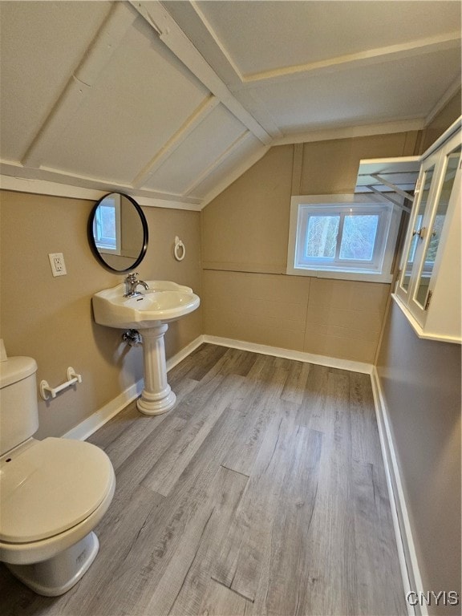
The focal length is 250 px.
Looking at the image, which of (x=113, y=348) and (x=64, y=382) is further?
(x=113, y=348)

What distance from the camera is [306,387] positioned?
7.38ft

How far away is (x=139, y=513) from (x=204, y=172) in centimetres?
230

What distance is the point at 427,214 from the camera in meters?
1.22

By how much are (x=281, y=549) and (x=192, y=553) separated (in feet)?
1.30

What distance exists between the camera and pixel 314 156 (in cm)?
215

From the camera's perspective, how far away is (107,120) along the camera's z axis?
1.20m

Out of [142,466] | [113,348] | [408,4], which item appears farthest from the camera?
[113,348]

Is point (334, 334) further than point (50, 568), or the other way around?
point (334, 334)

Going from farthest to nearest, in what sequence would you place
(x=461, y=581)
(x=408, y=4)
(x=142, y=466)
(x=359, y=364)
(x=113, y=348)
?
(x=359, y=364)
(x=113, y=348)
(x=142, y=466)
(x=408, y=4)
(x=461, y=581)

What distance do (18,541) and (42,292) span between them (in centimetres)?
104

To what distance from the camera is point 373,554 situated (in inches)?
43.5

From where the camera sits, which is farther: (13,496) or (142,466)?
(142,466)

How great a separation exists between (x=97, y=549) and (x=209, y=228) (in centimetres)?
250

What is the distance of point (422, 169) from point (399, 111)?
0.59 meters

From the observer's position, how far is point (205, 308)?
2.98 m

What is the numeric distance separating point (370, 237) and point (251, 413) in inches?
71.6

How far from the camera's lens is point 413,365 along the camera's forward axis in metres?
1.38

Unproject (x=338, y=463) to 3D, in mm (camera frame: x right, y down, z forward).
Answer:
(650, 942, 1532)

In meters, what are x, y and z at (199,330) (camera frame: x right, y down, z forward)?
(-0.38, 0.27, 3.00)

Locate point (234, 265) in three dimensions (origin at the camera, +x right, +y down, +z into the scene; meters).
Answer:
(0.04, -0.45, 2.68)

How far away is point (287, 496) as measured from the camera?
1.34 m

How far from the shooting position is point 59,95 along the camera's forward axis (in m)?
0.98
